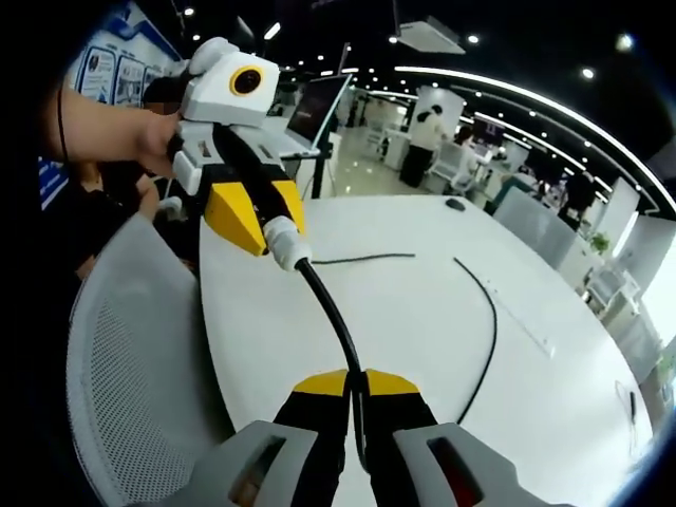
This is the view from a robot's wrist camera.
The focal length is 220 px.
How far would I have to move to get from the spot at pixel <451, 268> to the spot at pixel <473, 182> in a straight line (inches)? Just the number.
115
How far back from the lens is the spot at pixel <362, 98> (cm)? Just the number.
463
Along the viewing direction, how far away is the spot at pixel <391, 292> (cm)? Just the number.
41
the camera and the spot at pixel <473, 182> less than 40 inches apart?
No.
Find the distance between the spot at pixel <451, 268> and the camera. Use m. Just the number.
0.51
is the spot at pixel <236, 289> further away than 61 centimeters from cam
No.
